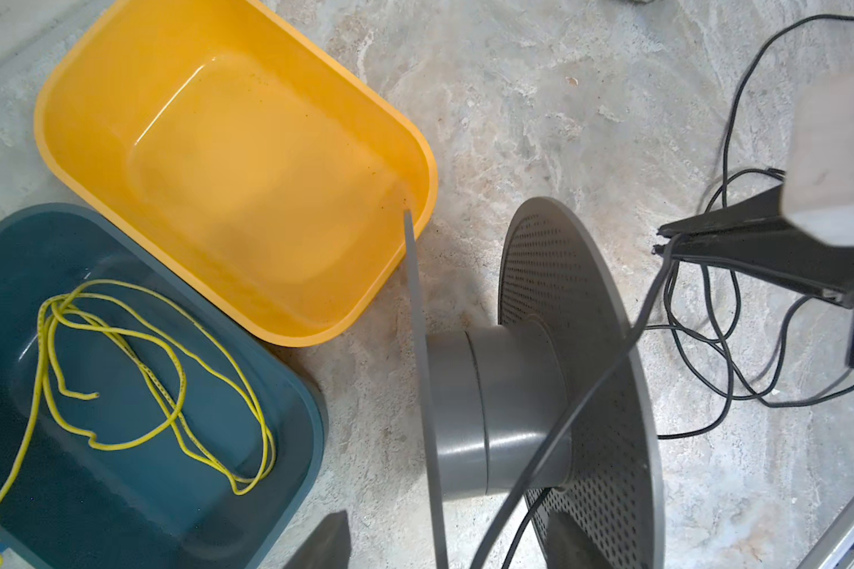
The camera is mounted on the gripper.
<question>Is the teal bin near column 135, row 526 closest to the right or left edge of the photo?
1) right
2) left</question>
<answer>2</answer>
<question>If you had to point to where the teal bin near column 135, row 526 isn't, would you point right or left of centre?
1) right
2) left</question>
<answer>1</answer>
